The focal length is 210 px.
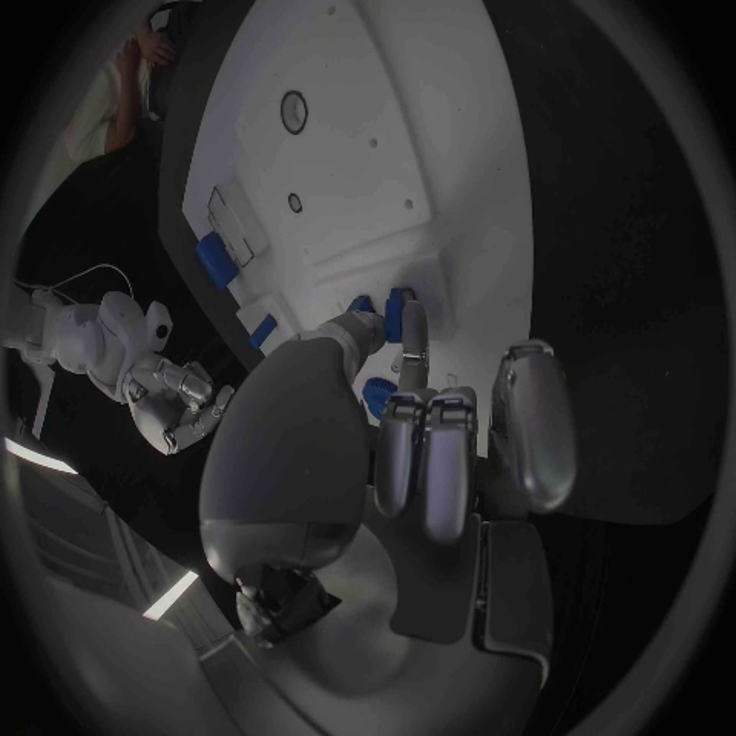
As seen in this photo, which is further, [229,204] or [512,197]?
[229,204]

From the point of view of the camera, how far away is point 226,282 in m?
0.223

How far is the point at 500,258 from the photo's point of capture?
0.310ft

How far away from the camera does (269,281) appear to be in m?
0.219

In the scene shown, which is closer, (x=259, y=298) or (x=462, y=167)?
(x=462, y=167)

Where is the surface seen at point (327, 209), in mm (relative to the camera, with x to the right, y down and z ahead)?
(-28, -83, 117)

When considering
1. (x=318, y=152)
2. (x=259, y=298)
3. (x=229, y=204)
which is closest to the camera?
(x=318, y=152)

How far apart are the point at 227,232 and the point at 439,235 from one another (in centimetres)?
20.8

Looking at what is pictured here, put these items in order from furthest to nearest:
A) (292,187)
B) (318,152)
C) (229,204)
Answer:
(229,204)
(292,187)
(318,152)

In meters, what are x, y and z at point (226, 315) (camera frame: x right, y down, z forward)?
(-0.338, -0.101, 0.407)

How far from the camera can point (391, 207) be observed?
3.92 inches

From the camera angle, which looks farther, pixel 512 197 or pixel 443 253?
pixel 443 253

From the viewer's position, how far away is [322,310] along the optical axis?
7.42 inches

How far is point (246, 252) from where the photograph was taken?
0.551 feet

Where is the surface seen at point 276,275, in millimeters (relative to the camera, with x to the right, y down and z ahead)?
(-104, -83, 204)

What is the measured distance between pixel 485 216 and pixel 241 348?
0.584 metres

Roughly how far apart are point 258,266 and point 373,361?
0.530ft

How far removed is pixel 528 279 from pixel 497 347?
0.047 m

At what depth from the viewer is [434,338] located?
0.144m

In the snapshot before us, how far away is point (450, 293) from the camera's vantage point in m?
0.124

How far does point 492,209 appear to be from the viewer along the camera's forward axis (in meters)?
0.081

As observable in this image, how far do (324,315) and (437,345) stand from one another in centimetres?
10.6

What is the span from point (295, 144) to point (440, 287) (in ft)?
0.381
